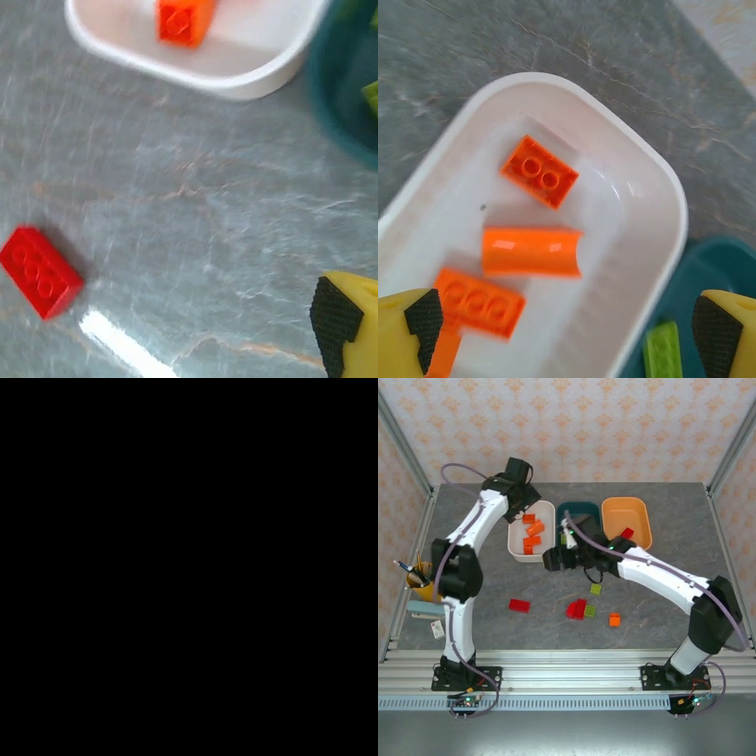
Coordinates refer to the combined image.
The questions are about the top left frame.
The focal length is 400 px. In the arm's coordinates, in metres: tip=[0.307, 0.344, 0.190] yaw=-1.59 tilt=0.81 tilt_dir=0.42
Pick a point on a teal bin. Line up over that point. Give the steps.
Teal bin: at (332, 49)
Spot straight below the gripper: (262, 261)
Error right in the image ≈ 0.052 m
Error up in the image ≈ 0.111 m
Image right, in the arm's axes = (cos(yaw), sin(yaw)) = (cos(-1.59), sin(-1.59)) = (-0.019, -1.000)
Image up, in the arm's axes = (-sin(yaw), cos(yaw)) = (1.000, -0.019)
Move = error right * image right + error up * image up = 0.052 * (-0.019, -1.000) + 0.111 * (1.000, -0.019) = (0.110, -0.054) m
Goal = tip + move = (0.307, 0.344) + (0.110, -0.054) = (0.417, 0.290) m
Length of the move = sqrt(0.110^2 + (-0.054)^2) = 0.123 m
Lined up before moving (within 0.02 m)? 0.123 >= 0.02, so no
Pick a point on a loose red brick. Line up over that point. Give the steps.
Loose red brick: at (40, 271)
Spot straight below the gripper: (262, 261)
Error right in the image ≈ -0.150 m
Error up in the image ≈ -0.008 m
Image right, in the arm's axes = (cos(yaw), sin(yaw)) = (cos(-1.59), sin(-1.59)) = (-0.019, -1.000)
Image up, in the arm's axes = (-sin(yaw), cos(yaw)) = (1.000, -0.019)
Move = error right * image right + error up * image up = -0.150 * (-0.019, -1.000) + (-0.008) * (1.000, -0.019) = (-0.005, 0.150) m
Goal = tip + move = (0.307, 0.344) + (-0.005, 0.150) = (0.302, 0.494) m
Length of the move = sqrt((-0.005)^2 + 0.150^2) = 0.150 m
Lined up before moving (within 0.02 m)? 0.150 >= 0.02, so no
